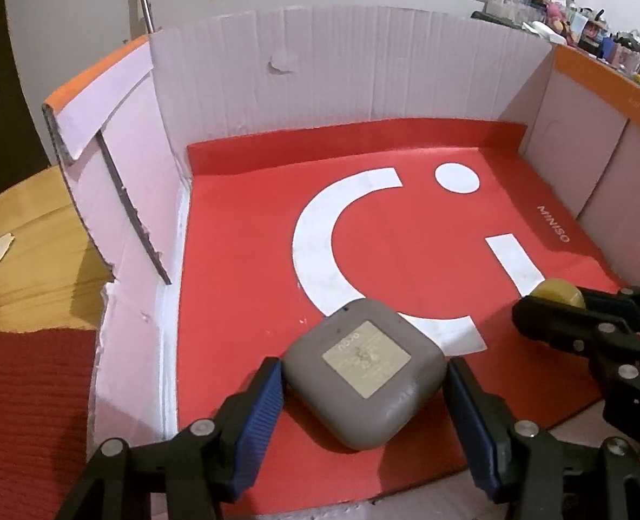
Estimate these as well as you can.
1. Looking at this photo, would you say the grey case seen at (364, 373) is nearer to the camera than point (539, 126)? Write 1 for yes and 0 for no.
1
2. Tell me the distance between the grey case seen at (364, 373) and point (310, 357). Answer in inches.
about 0.7 in
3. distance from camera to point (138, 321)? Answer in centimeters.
about 12.1 cm
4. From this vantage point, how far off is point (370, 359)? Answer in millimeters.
about 106 mm
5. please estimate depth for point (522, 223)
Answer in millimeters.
about 181 mm
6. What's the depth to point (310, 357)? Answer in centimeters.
about 10.8 cm
